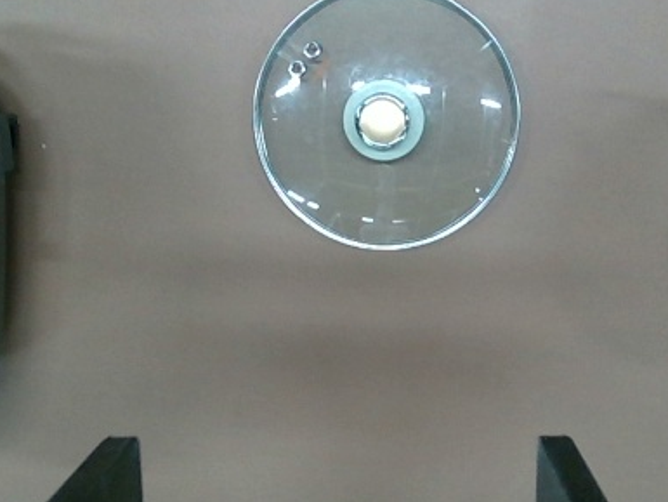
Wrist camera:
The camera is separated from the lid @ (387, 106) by 573 mm.
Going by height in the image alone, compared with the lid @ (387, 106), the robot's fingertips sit lower.
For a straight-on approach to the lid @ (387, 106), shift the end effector 13 mm to the right and 102 mm up.
